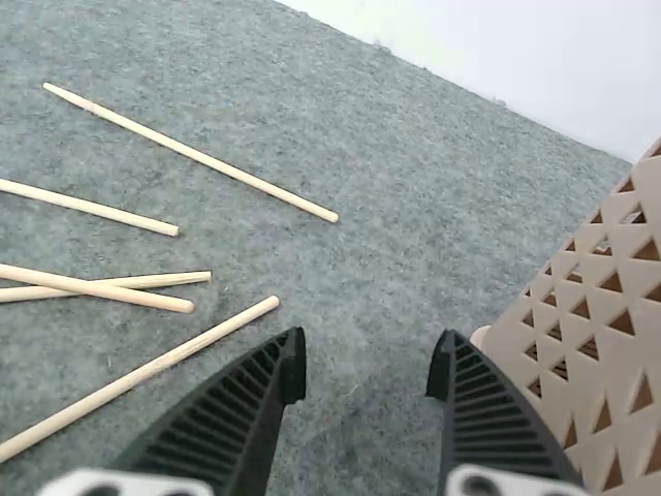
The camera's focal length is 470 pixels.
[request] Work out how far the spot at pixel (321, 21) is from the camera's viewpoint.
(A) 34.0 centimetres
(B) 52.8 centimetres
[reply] A
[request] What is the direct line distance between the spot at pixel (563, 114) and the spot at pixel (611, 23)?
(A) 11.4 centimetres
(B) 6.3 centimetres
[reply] B
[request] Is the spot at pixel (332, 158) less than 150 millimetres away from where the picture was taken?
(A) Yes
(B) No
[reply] B
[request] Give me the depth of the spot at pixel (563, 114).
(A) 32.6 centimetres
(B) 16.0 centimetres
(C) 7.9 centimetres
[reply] A
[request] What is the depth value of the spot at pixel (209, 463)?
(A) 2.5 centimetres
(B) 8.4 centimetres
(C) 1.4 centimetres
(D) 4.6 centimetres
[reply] B
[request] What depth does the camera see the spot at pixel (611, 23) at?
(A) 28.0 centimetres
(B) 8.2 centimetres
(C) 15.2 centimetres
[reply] A
